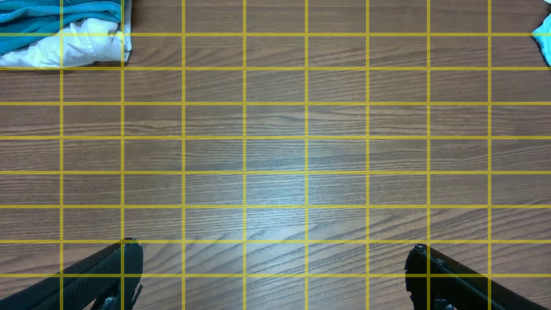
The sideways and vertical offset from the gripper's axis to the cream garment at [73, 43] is 10.3 in left and 1.8 in up.
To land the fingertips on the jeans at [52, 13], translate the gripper 11.3 in left, 3.2 in up and 12.8 in forward.
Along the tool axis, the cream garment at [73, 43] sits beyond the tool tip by 12.4 in.
